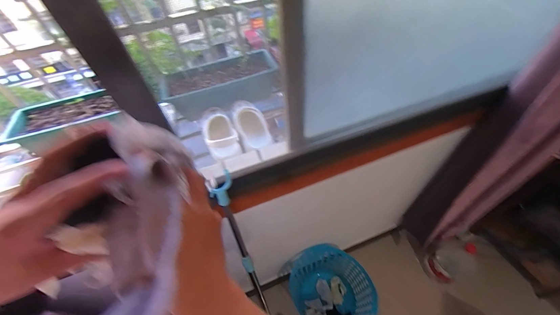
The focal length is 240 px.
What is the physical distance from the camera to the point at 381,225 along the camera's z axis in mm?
1302

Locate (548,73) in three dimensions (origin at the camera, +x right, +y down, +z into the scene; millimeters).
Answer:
(706, -221, 626)

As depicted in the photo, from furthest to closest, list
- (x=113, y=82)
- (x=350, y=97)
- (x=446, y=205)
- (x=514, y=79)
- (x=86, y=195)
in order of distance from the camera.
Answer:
(x=446, y=205) → (x=514, y=79) → (x=350, y=97) → (x=113, y=82) → (x=86, y=195)

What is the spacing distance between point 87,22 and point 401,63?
0.577 metres

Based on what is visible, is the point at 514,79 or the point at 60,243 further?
the point at 514,79

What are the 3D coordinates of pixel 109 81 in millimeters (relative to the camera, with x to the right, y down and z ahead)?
(-268, -119, 374)

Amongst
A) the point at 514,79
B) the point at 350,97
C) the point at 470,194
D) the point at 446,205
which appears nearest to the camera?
the point at 350,97

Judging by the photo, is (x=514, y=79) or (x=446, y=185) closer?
(x=514, y=79)

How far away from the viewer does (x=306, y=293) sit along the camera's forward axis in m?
1.337

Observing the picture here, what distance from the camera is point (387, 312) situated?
1.507 m

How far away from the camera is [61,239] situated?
0.192 metres

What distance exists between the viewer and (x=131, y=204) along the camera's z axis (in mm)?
182

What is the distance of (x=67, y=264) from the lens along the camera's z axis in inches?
7.67

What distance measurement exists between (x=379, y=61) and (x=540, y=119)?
1.589 ft

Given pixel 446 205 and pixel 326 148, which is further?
pixel 446 205

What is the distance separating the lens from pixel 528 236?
4.080 ft

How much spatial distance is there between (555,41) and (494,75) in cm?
12.8

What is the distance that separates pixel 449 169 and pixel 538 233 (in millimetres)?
608

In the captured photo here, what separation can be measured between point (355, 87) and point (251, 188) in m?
0.352

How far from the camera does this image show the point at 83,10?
268mm

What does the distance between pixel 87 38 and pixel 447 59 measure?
0.731m

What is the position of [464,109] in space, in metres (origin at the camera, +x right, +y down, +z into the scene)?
(0.539, -0.140, 0.696)

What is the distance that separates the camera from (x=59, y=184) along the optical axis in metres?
0.167
